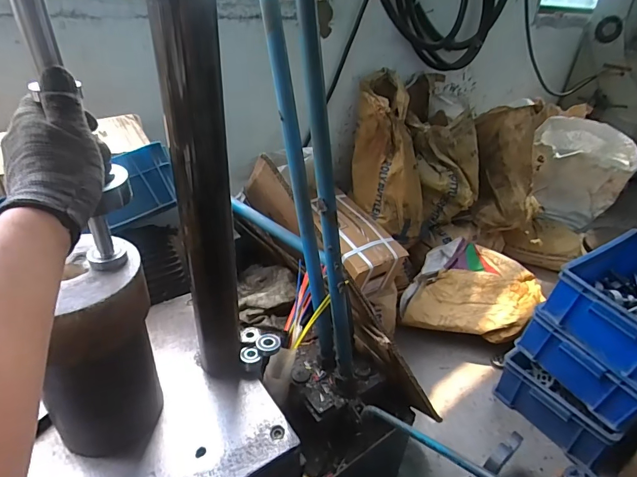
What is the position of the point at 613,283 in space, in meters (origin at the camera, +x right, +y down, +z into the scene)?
(0.868, 0.133, 1.144)

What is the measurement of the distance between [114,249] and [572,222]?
6.454ft

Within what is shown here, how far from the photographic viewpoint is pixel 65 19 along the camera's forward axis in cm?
82.0

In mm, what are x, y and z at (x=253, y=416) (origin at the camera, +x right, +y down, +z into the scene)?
(-95, 261, 585)

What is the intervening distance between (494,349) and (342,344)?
80.9 cm

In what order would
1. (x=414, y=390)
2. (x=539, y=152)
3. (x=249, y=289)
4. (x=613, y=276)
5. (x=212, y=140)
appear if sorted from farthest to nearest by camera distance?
1. (x=539, y=152)
2. (x=613, y=276)
3. (x=249, y=289)
4. (x=414, y=390)
5. (x=212, y=140)

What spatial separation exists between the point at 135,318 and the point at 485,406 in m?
1.048

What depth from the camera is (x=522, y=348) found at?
1.083 metres

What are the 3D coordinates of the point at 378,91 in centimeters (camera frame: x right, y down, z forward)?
(19.9, -48.8, 131.0)

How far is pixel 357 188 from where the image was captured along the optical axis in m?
1.385

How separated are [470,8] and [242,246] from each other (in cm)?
128.1

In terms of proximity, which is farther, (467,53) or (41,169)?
(467,53)

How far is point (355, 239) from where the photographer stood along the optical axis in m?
1.155

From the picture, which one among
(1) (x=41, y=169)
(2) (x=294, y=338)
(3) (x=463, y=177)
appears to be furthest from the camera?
(3) (x=463, y=177)

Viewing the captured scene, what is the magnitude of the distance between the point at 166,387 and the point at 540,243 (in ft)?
5.365

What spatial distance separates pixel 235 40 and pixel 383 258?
705 millimetres

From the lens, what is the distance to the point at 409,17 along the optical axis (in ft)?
4.280

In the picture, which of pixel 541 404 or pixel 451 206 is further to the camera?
pixel 451 206

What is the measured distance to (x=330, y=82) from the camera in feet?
4.118

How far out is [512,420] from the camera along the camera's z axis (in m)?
1.108

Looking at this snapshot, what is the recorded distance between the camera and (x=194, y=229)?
0.497 m

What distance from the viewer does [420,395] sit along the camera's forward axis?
0.785m

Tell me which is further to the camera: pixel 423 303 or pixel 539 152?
pixel 539 152
